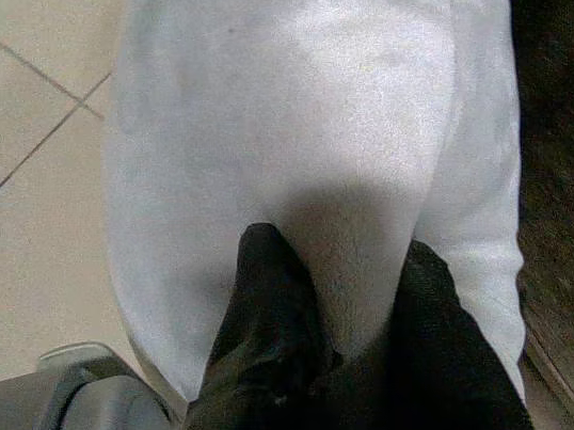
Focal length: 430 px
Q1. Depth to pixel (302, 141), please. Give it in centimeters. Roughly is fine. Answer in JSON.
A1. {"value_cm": 8}

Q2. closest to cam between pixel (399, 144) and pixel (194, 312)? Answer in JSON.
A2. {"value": "pixel (399, 144)"}

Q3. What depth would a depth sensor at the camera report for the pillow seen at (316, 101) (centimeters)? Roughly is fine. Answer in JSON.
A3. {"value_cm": 8}

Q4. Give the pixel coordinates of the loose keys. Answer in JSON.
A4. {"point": null}

